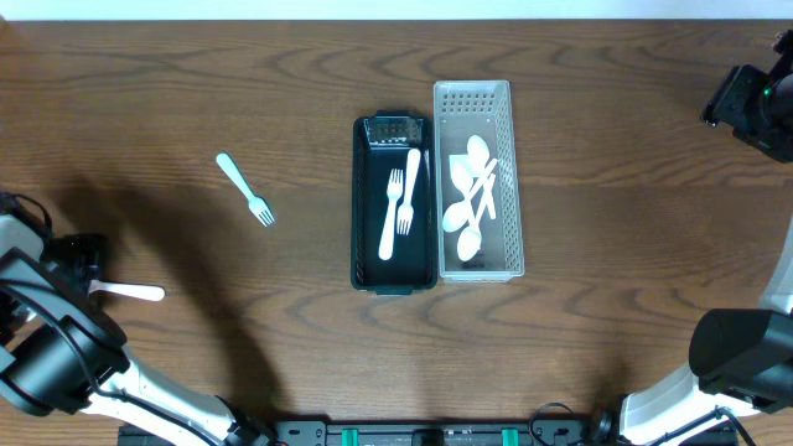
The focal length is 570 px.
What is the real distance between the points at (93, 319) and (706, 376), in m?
0.53
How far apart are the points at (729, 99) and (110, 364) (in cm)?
68.8
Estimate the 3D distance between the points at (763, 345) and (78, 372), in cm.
55.7
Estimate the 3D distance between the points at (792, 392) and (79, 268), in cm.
84.2
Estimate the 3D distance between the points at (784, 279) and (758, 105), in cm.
23.2
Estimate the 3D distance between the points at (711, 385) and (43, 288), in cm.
58.5
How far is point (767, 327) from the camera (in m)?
0.41
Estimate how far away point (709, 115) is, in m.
0.65
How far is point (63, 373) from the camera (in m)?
0.49
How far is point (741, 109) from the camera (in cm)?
62.0
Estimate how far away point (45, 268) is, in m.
0.51
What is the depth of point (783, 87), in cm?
54.5
